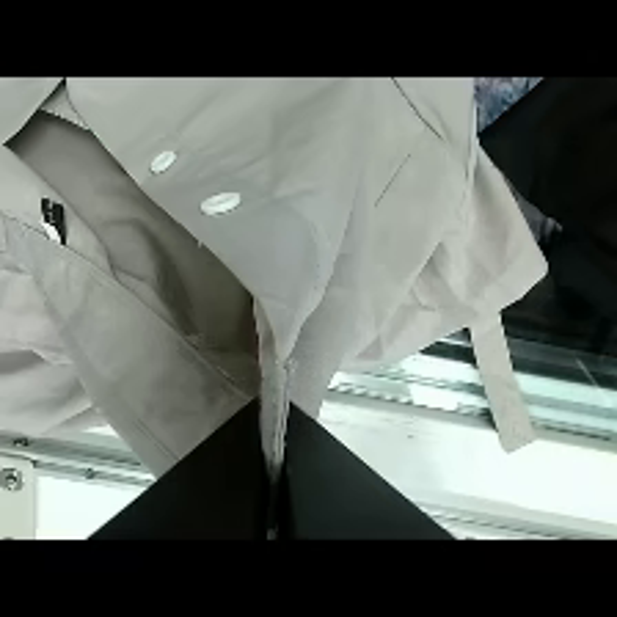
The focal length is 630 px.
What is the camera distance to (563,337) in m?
0.423

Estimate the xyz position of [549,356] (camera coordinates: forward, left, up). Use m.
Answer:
(0.429, -0.191, -0.010)

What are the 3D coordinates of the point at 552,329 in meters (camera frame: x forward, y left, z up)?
(0.422, -0.190, 0.009)

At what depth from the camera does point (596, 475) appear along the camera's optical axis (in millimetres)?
464

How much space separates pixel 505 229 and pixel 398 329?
0.089 metres

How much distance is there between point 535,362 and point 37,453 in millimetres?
371

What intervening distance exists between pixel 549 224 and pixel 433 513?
0.232m

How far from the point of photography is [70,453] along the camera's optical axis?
1.587ft

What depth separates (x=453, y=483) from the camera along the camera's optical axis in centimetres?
47.5

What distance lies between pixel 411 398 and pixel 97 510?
0.264 meters

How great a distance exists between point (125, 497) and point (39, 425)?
0.090 m

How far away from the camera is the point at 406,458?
468 millimetres

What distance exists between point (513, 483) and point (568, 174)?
0.226 m

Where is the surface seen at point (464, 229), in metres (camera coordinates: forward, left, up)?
(0.382, -0.119, 0.068)

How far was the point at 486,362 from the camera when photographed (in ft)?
1.421

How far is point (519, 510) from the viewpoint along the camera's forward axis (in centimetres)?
48.2

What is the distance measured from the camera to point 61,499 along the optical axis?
1.653 feet

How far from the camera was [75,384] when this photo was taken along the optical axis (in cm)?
43.4
